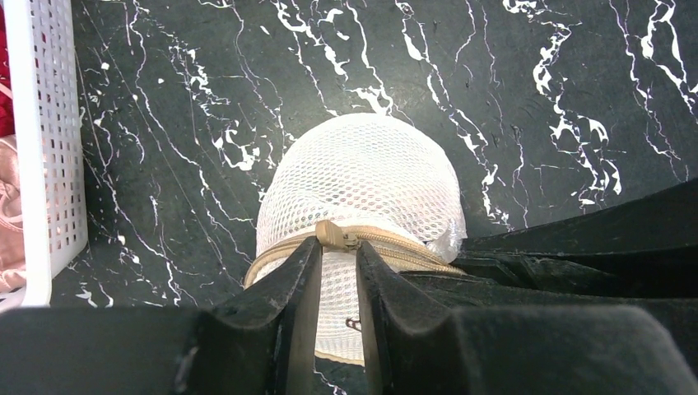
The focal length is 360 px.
the point at (653, 290) depth (from camera) ... 10.4 centimetres
nearer item, the point at (423, 58) vs the point at (599, 214) ... the point at (599, 214)
the point at (391, 77) z-depth ... 32.2 centimetres
the point at (97, 88) distance from viewpoint ... 30.8 centimetres
depth of the point at (416, 253) ... 14.7 centimetres
the point at (435, 58) depth ... 32.3 centimetres
